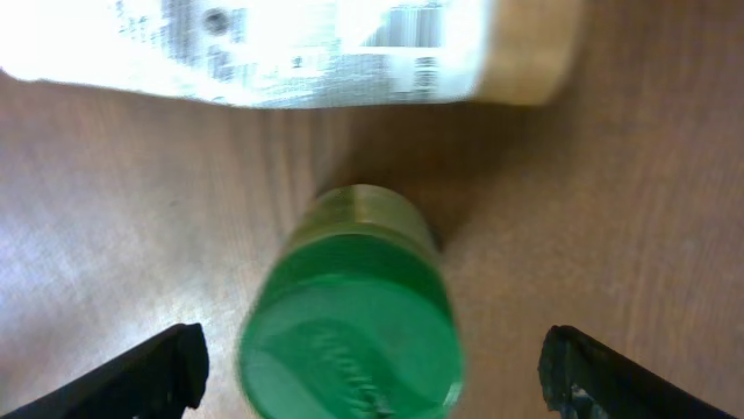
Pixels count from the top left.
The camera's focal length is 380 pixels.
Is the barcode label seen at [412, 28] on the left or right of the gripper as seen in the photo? To line up with the barcode label seen at [412, 28], the gripper must shift right.
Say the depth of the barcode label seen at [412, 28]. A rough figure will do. The z-distance from the camera to the barcode label seen at [412, 28] is 4in.
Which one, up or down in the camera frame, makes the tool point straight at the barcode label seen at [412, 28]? As shown by the wrist cam, the gripper reaches the barcode label seen at [412, 28] in aim by moving up.
